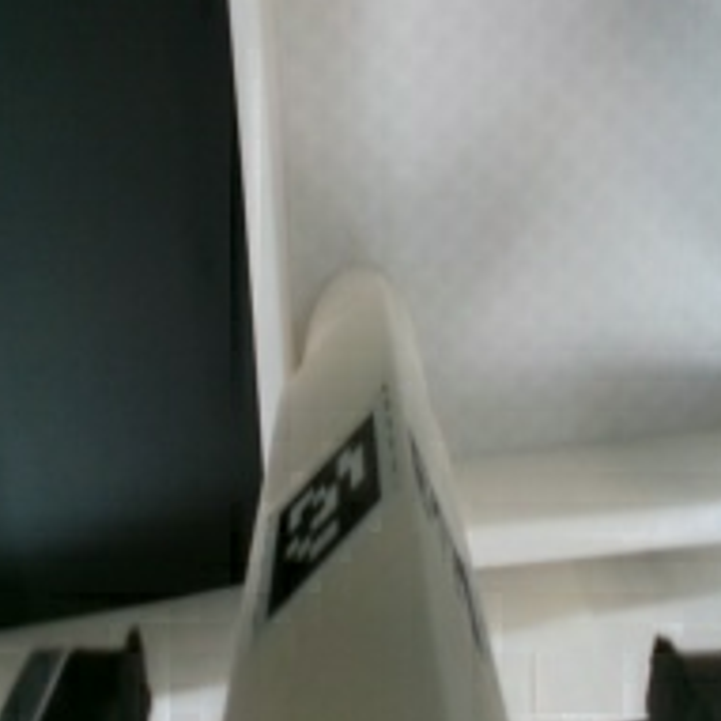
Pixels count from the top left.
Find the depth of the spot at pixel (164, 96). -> The depth of the spot at pixel (164, 96) is 6.5 in.
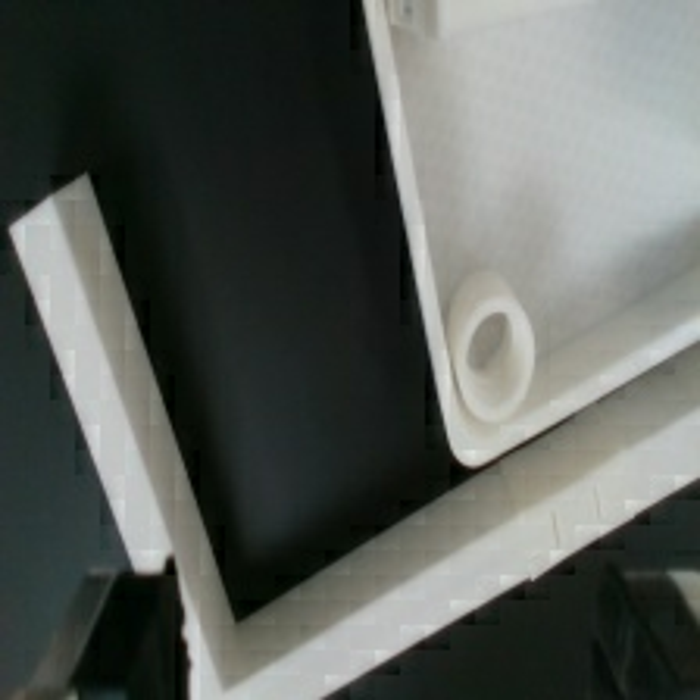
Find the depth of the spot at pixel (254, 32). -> The depth of the spot at pixel (254, 32) is 8.4 in.
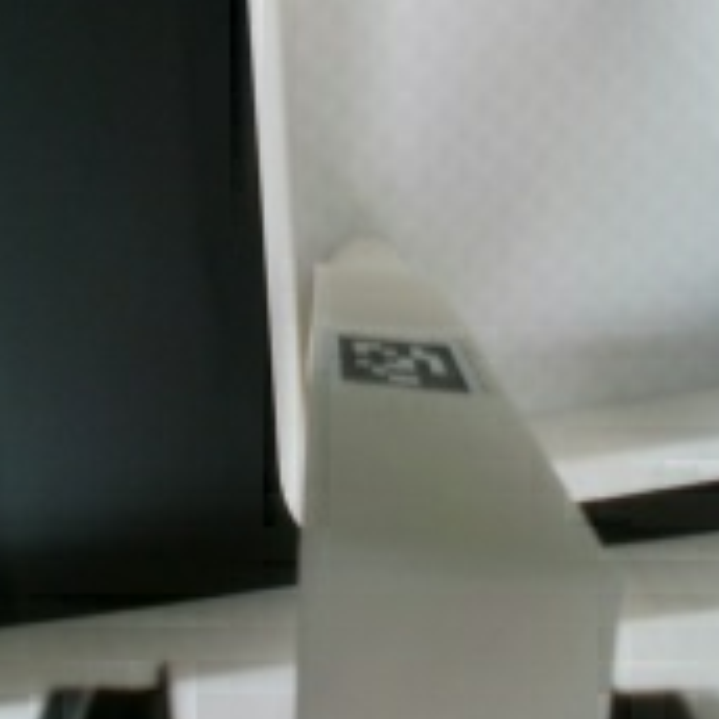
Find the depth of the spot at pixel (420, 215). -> The depth of the spot at pixel (420, 215) is 7.7 in.
